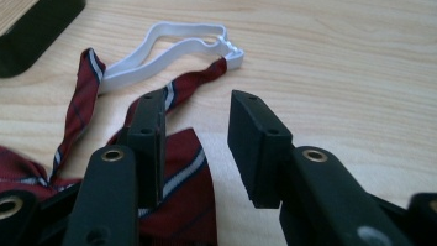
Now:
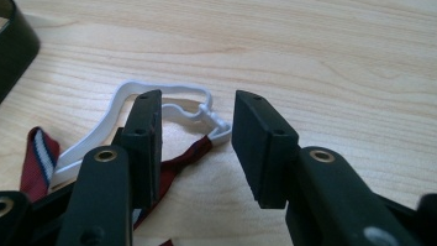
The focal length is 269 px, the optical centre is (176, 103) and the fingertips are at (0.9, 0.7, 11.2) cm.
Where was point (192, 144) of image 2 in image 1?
[212, 62]
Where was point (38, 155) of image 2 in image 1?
[91, 65]
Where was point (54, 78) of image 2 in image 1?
[98, 25]
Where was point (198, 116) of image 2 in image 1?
[216, 46]
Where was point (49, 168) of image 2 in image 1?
[100, 73]
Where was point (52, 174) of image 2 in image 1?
[101, 78]
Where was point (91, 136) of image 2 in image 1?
[129, 59]
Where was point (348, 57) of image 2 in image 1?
[338, 17]
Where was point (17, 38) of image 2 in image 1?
out of view
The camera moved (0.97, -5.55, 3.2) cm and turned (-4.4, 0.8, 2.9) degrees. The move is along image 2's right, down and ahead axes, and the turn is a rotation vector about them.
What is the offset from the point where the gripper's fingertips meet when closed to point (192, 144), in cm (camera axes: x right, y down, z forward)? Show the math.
Same point in image 1: (212, 62)
Lens distortion: small
Corrected for the turn = (212, 62) rotated by (4.4, -0.8, -2.9) degrees = (206, 39)
Disparity in y = 39 − 144 = -105 px
Pixels from centre = 39 − 103 = -64 px
Depth = (focal length × move down − pixels from centre × move ahead) / disparity = (269 × (-5.55) − (-64) × 3.2) / (-105) = (-1492.95 − (-204.8)) / (-105) = -1288.15 / (-105) = 12.3 cm
Right of the camera = (x − centre x) × depth / focal length = (192 − 176) × 12.3 / 269 = 0.7 cm
Down from the camera = (y − centre y) × depth / focal length = (144 − 103) × 12.3 / 269 = 1.9 cm
Offset = (right, down, depth) − fingertips = (0.7, 1.9, 12.3) − (0.9, 0.7, 11.2) = (-0.2, 1.2, 1.1) cm
Would closing now pinch that exact spot? maybe
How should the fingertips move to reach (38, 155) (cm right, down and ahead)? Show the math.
Same point in image 1: (91, 65)
Lens distortion: small
Corrected for the turn = (91, 65) rotated by (4.4, -0.8, -2.9) degrees = (83, 48)
Disparity in y = 48 − 155 = -107 px
Pixels from centre = 48 − 103 = -55 px
Depth = (focal length × move down − pixels from centre × move ahead) / disparity = (269 × (-5.55) − (-55) × 3.2) / (-107) = (-1492.95 − (-176)) / (-107) = -1316.95 / (-107) = 12.3 cm
Right of the camera = (x − centre x) × depth / focal length = (38 − 176) × 12.3 / 269 = -6.3 cm
Down from the camera = (y − centre y) × depth / focal length = (155 − 103) × 12.3 / 269 = 2.4 cm
Offset = (right, down, depth) − fingertips = (-6.3, 2.4, 12.3) − (0.9, 0.7, 11.2) = (-7.2, 1.7, 1.1) cm
Would closing now pinch that exact spot? no
